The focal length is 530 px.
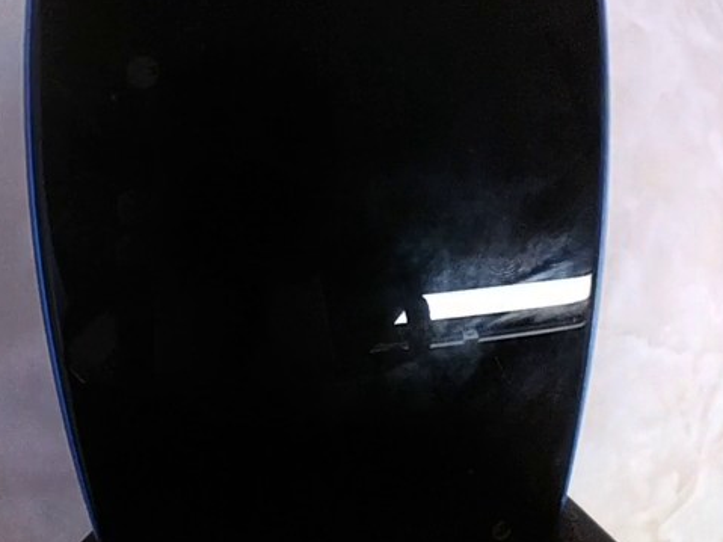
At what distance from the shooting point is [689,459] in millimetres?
156

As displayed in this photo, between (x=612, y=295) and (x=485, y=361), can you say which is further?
(x=612, y=295)

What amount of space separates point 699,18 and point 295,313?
23.2cm

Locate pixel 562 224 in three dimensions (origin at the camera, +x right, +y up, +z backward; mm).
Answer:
(26, 6, -66)

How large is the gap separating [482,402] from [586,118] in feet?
0.130

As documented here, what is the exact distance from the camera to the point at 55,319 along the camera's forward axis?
57 mm

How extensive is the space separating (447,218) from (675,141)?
152 mm

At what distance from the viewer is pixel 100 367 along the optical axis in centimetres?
5.9

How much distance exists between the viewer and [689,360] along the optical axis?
0.158 m

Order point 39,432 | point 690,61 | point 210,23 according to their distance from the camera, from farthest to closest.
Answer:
point 690,61
point 39,432
point 210,23

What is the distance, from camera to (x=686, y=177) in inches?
6.55

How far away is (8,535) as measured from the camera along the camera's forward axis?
9.1cm

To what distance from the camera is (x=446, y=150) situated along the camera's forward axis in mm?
61

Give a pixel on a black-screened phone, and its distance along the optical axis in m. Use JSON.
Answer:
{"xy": [319, 198], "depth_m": 0.060}

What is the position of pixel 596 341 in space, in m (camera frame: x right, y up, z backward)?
(0.068, -0.021, -0.144)

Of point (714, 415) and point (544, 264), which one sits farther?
point (714, 415)

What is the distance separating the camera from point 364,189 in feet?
0.199
